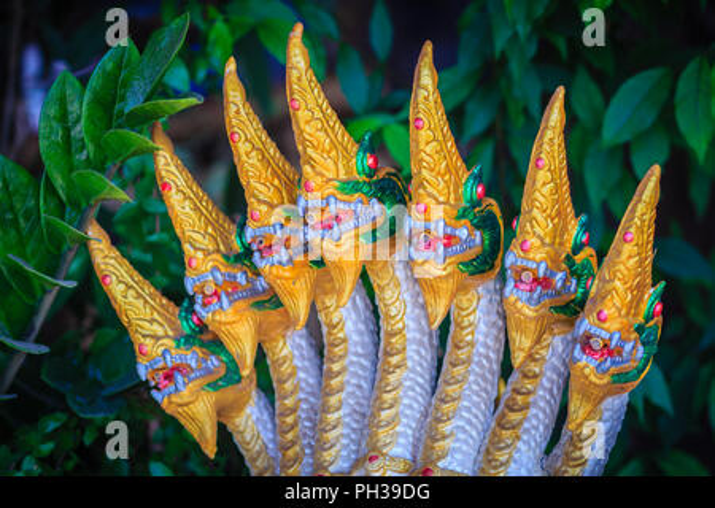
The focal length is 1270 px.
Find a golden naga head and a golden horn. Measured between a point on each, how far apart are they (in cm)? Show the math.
Golden naga head: pixel (447, 203), depth ~ 95.9 cm
Golden horn: pixel (432, 140), depth ~ 96.1 cm
Gap across the image ~ 4.9 cm
Depth gap = 96.1 - 95.9 = 0.2 cm
Straight-line distance = sqrt(gap across the image**2 + depth gap**2) = sqrt(4.9**2 + 0.2**2) = 4.9 cm
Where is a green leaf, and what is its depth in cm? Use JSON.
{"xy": [62, 135], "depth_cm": 105.9}
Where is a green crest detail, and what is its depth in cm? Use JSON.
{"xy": [488, 238], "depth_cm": 97.5}
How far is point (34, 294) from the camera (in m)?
1.061
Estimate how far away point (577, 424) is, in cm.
97.1
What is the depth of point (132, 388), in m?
1.179
